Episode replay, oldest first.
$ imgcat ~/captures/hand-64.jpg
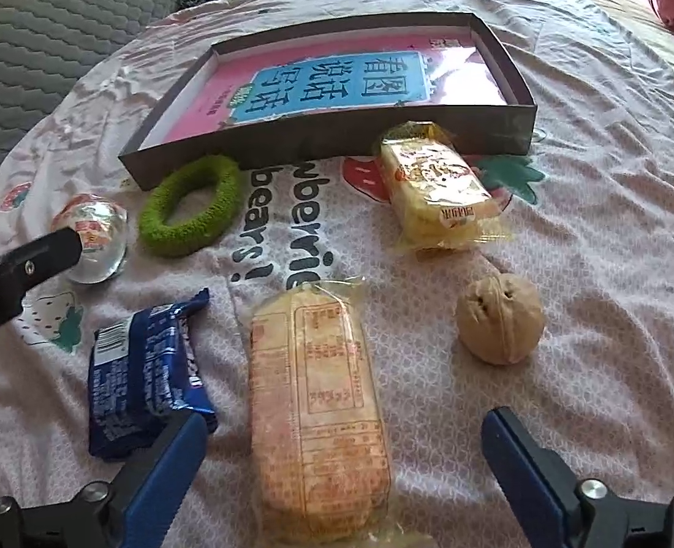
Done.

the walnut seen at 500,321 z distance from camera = 11.7 cm
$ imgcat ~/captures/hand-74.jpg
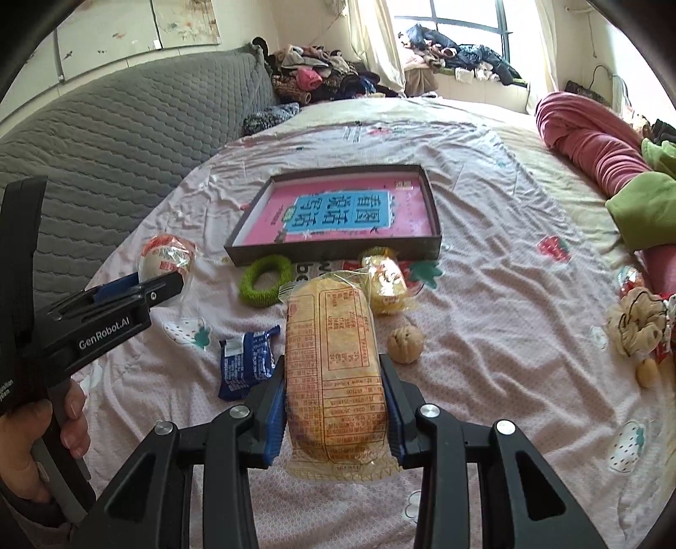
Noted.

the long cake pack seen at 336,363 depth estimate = 9.9 cm
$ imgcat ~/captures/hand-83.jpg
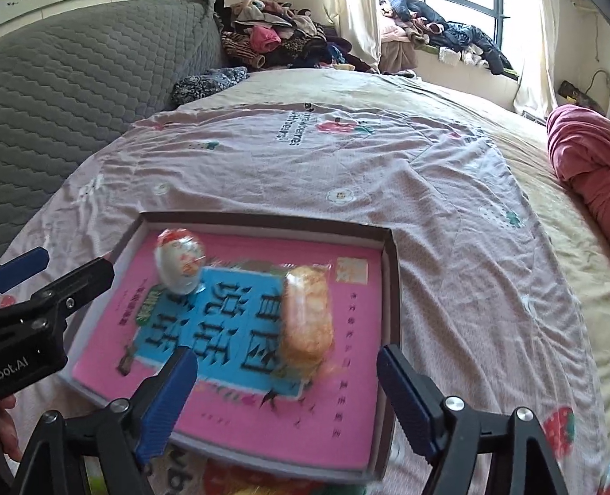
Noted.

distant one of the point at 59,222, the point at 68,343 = the point at 59,222
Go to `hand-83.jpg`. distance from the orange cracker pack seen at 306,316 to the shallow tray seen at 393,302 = 7.6 cm
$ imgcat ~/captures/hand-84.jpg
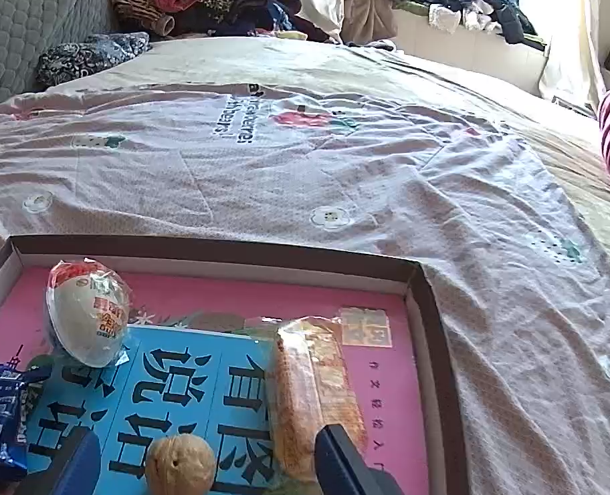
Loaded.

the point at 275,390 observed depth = 19.4 cm
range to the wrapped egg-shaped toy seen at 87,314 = 19.1 cm
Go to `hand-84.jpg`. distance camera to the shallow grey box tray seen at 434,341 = 23.4 cm
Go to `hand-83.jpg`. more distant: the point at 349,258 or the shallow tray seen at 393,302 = the point at 349,258
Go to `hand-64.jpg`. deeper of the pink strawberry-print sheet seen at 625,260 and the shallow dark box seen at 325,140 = the shallow dark box
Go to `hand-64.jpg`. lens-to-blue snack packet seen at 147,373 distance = 13.7 cm
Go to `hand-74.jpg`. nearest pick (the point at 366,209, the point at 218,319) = the point at 218,319
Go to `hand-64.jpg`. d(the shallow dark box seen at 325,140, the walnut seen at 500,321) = 16.8 cm
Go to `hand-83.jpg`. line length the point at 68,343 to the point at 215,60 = 150.3 cm
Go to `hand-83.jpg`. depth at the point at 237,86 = 98.0 cm
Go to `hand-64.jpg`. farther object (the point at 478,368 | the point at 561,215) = the point at 561,215
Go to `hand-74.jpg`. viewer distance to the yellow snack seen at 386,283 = 26.3 cm
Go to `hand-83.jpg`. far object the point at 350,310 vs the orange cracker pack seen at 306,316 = the point at 350,310
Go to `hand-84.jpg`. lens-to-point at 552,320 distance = 28.6 cm
